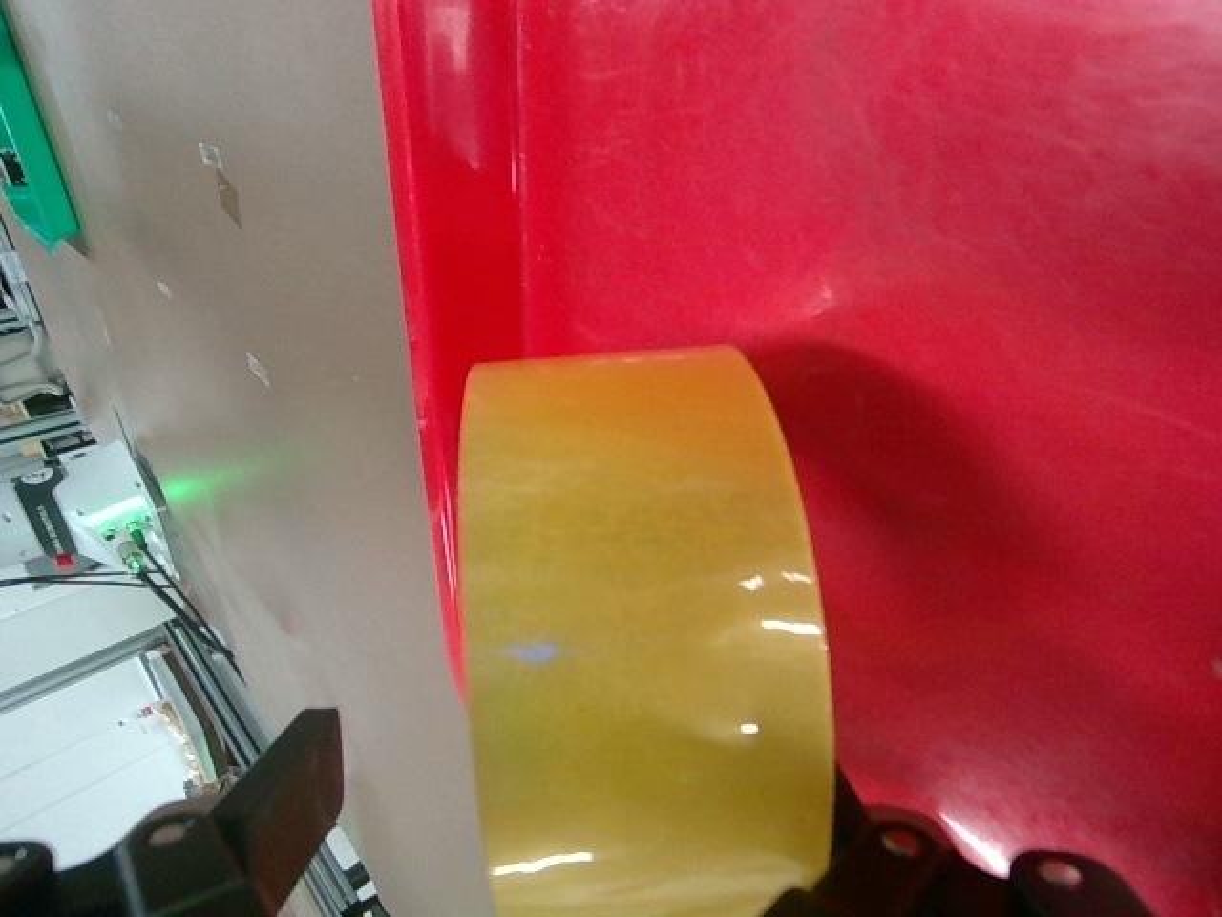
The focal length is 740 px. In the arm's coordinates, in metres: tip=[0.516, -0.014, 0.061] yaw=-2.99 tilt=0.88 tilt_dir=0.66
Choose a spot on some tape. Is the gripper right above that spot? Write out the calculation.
Tape: at (640, 633)
Going straight down, the gripper lands at: (740, 604)
Error right in the picture ~ 0.035 m (measured parallel to the ground, though from here the point appears left of the landing spot)
Error up in the picture ~ 0.059 m (measured parallel to the ground, though from here the point appears below the landing spot)
Picture right, in the arm's axes = (cos(yaw), sin(yaw)) = (cos(-2.99), sin(-2.99)) = (-0.989, -0.151)
Picture up, in the arm's axes = (-sin(yaw), cos(yaw)) = (0.151, -0.989)
Move = error right * picture right + error up * picture up = 0.035 * (-0.989, -0.151) + 0.059 * (0.151, -0.989) = (-0.026, -0.064) m
Target = tip + move = (0.516, -0.014) + (-0.026, -0.064) = (0.490, -0.078) m
Length of the move = sqrt((-0.026)**2 + (-0.064)**2) = 0.069 m
Lined up (within 0.02 m)? 0.069 >= 0.02, so no
